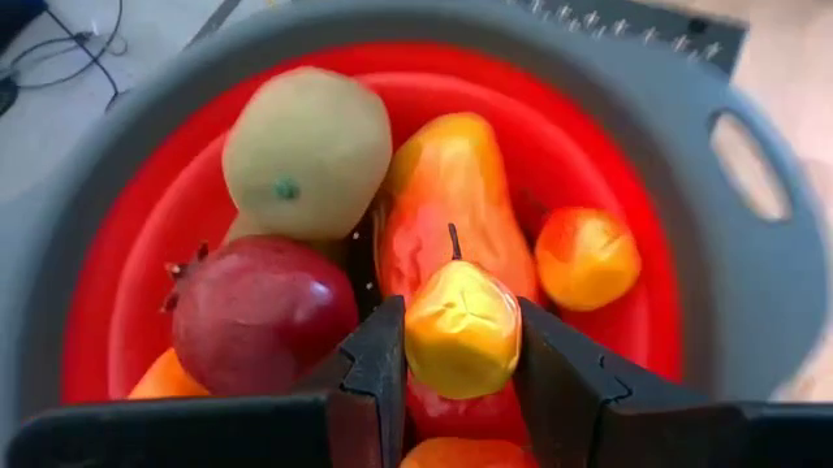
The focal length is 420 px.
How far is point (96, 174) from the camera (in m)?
0.133
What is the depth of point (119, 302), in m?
0.138
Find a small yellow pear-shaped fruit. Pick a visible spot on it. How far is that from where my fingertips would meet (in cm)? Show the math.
Where the fingertips would meet: at (458, 312), depth ≈ 11.0 cm
Small yellow pear-shaped fruit: at (461, 329), depth ≈ 8.2 cm
Forward = object depth - fingertip depth = 8.2 - 11.0 = -2.8 cm
Right of the fingertips ≈ -0.2 cm
Down from the fingertips ≈ -0.1 cm
Distance = √(forward² + right² + down²) = √((-2.8)² + (-0.2)² + (-0.1)²) = 2.8 cm
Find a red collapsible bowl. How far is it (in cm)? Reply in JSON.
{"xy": [117, 281], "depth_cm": 13.9}
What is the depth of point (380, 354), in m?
0.073
